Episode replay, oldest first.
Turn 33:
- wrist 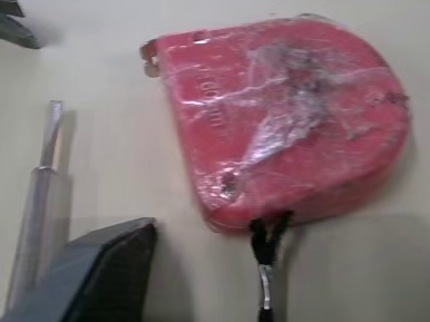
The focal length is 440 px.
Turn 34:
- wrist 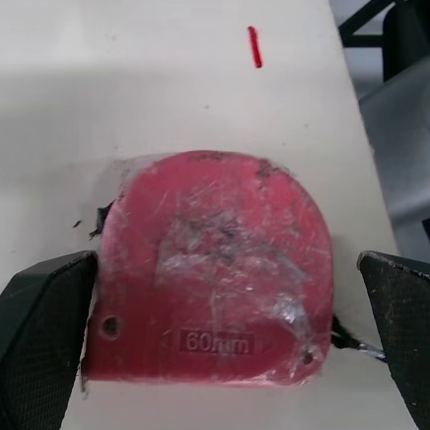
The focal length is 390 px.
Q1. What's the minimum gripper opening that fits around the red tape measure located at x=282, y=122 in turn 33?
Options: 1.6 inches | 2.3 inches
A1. 2.3 inches

